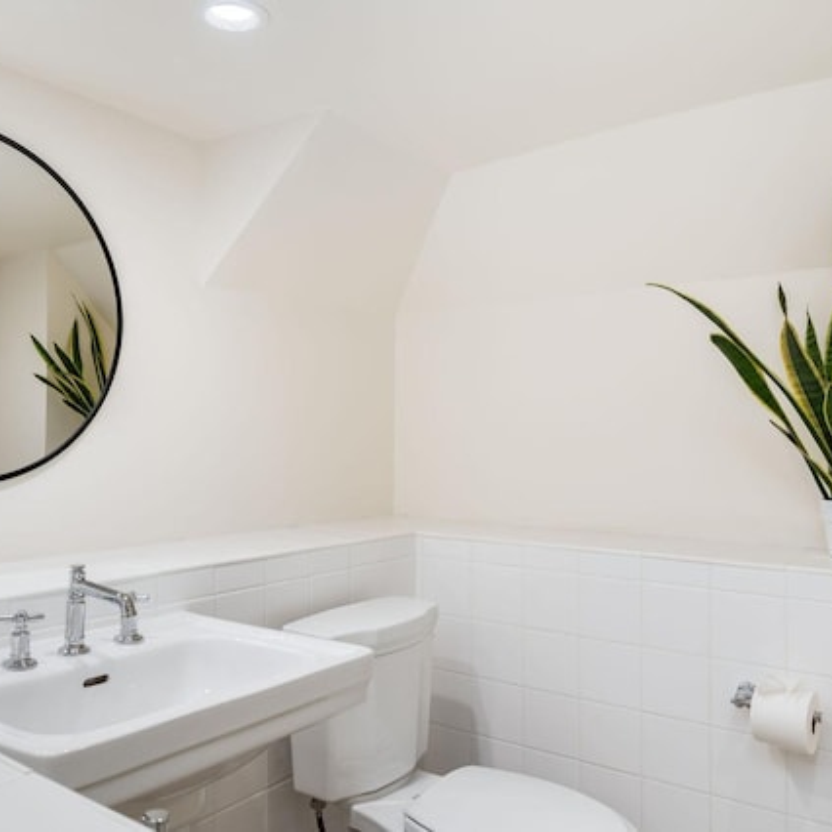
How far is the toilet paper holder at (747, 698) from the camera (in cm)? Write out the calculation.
Edge pixels: (736, 688), (821, 722)
Real size ~ 21.1 cm
Size in the image = sqrt((821 - 736)**2 + (722 - 688)**2) = 92 px
Focal length ~ 820 px
Depth = focal length * real size / size in the image = 820 * 21.1 / 92 = 188.1 cm
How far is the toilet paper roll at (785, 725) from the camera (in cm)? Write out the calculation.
Edge pixels: (748, 721), (822, 721)
Real size ~ 15.7 cm
Size in the image = 822 - 748 = 74 px
Depth = focal length * real size / size in the image = 820 * 15.7 / 74 = 174.0 cm
